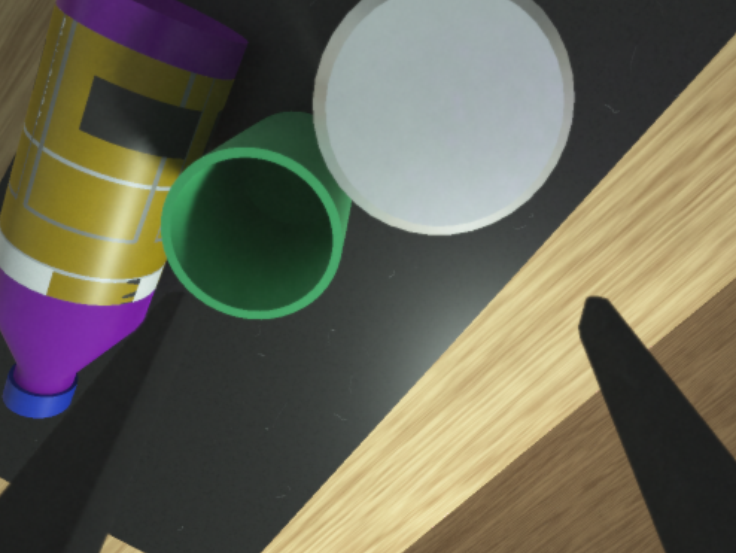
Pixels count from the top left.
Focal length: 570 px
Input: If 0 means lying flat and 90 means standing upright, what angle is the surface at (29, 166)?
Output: about 34 degrees
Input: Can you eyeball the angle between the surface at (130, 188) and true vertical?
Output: about 56 degrees
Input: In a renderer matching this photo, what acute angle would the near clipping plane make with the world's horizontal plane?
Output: about 23 degrees
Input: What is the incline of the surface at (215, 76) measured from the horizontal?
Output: about 66 degrees
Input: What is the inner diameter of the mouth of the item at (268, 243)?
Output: about 5.3 centimetres
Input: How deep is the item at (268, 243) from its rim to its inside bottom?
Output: about 9.5 centimetres
